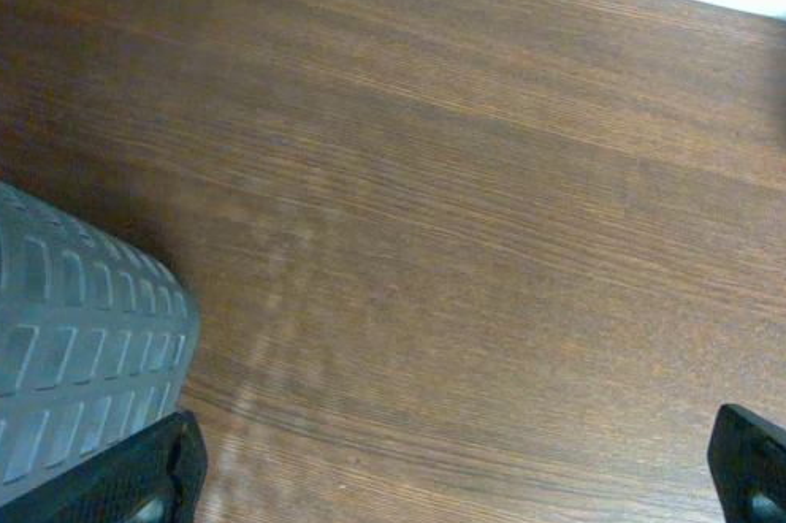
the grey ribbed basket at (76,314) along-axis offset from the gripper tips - 4.6 inches.
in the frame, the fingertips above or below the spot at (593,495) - Above.
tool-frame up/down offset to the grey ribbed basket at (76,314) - Down by 2.0 inches.
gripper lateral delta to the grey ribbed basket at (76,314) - Left by 6.6 inches.
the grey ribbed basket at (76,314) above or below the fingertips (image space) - Above.
